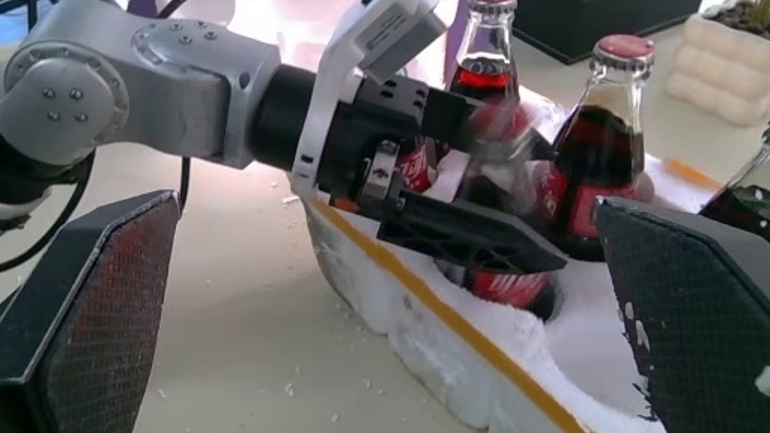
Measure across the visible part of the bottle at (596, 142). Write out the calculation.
Actual size ≈ 4.4 cm
Edge pixels: (563, 128), (643, 163)
Size in pixels = √((643 − 563)² + (163 − 128)²) = 87 px
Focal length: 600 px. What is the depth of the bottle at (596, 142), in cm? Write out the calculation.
Depth = focal length × actual size ÷ size in pixels = 600 × 4.4 ÷ 87 = 30.3 cm
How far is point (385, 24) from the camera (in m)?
0.230
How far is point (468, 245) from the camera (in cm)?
26.1
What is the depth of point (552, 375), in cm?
25.2
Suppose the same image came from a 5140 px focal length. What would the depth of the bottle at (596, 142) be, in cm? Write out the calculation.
Depth = focal length × actual size ÷ size in pixels = 5140 × 4.4 ÷ 87 = 260.0 cm
